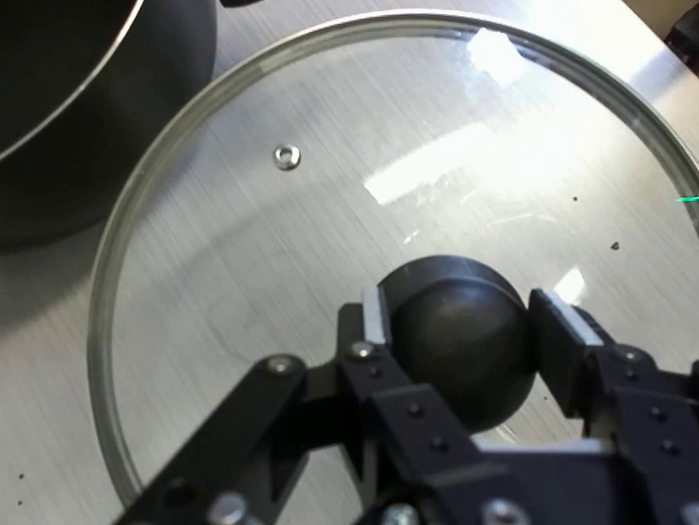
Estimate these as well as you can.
In this image, the depth of the point at (81, 343) is roughly 28.8 cm.
The z-distance from the camera to the point at (82, 356) is 28.7 cm.
The 3D distance between the point at (11, 261) and the point at (81, 343) comes to 6.6 cm.
Measured from the camera, the farther of the point at (257, 421) and the point at (566, 122) is the point at (566, 122).
Of the point at (178, 212) and the point at (684, 402), the more remote from the camera is the point at (178, 212).
From the lens, the point at (11, 261) is about 30.4 cm away.
